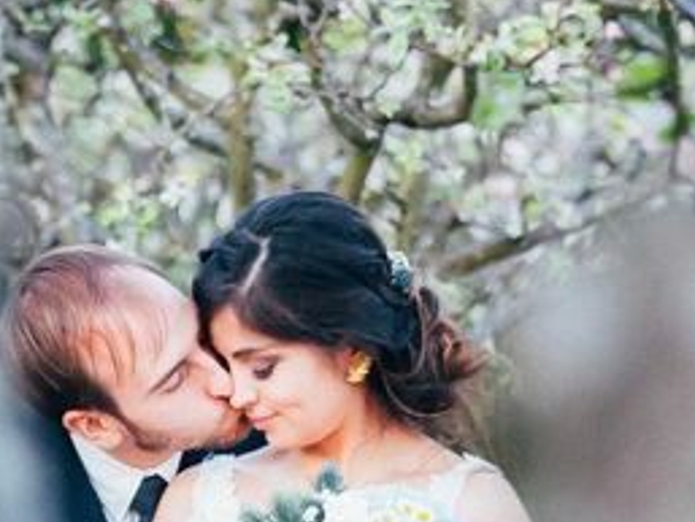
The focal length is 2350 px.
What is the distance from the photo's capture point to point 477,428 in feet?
17.3

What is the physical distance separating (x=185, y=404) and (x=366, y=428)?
310 millimetres

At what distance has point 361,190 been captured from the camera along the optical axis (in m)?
6.16

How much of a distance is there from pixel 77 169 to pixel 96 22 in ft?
2.27

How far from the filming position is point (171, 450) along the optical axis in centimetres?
392

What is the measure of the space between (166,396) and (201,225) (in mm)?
2714

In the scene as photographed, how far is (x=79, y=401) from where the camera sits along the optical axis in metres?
3.85

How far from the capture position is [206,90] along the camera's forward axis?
6.50 m

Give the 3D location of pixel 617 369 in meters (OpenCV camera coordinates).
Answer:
(0.08, 0.03, 0.74)

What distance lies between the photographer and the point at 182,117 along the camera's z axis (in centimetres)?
644

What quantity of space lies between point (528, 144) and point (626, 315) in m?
5.73

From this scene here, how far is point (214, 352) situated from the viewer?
3.84m

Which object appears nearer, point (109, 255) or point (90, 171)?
point (109, 255)

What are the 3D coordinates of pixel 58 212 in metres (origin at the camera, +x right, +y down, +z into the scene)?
(-0.79, -0.13, 6.38)

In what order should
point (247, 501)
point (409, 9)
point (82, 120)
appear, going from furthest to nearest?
point (82, 120) → point (409, 9) → point (247, 501)

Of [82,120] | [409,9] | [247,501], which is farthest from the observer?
[82,120]

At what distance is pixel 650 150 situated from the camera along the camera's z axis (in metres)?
6.34

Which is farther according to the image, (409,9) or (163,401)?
(409,9)

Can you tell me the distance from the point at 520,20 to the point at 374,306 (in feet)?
5.91

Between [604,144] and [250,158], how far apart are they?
3.29 ft

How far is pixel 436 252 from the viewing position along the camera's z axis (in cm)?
649

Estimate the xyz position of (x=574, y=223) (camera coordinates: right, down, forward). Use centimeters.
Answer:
(60, -10, 620)

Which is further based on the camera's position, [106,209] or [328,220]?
[106,209]
